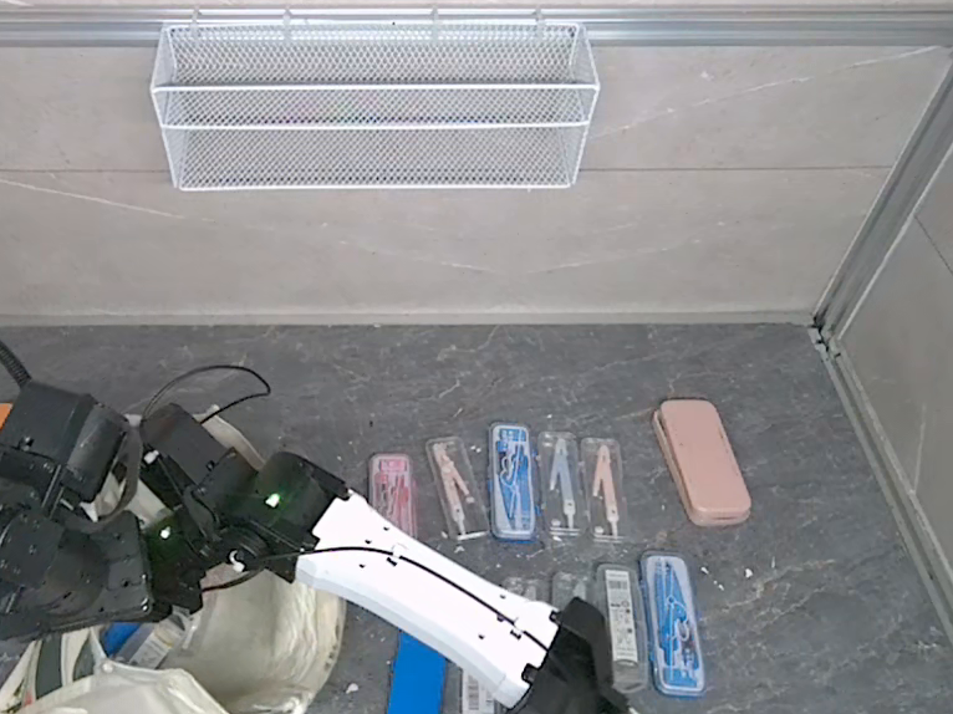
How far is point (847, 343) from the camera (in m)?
1.267
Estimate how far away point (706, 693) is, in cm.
89.8
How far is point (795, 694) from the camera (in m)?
0.913
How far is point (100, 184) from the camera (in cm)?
109.9
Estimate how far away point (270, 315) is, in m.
1.261
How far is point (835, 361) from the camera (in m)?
1.258
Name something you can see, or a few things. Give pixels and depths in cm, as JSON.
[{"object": "clear case pink compass", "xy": [465, 506], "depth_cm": 102.8}, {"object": "white wire mesh basket", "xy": [217, 90], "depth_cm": 92.5}, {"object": "pink glasses case", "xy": [704, 462], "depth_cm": 106.3}]
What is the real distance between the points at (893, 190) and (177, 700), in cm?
100.2
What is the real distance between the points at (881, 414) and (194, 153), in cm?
93.6
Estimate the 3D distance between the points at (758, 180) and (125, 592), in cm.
90.5
